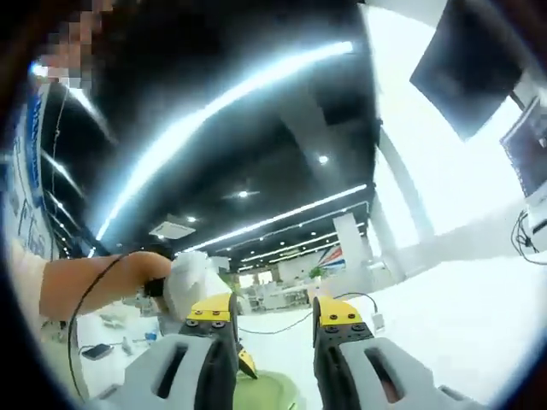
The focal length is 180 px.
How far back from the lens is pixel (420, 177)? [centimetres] 157.0 cm
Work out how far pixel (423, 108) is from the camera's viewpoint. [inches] 39.5 in
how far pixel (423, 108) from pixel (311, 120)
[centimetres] 153.8 cm
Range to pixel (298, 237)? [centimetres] 579.1 cm
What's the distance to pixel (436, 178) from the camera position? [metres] 1.241 m
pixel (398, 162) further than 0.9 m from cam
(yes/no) yes
